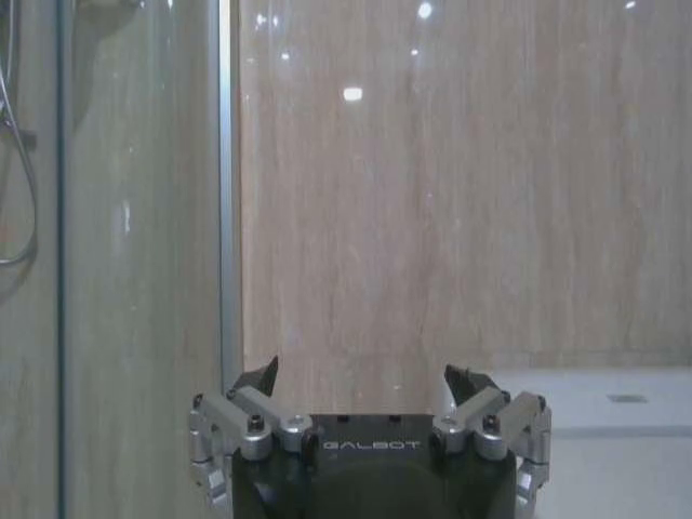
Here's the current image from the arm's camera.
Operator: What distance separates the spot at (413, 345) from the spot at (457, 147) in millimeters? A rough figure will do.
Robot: 305
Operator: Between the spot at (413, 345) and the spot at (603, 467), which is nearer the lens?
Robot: spot at (603, 467)
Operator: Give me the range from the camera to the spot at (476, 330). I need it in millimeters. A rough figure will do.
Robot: 657
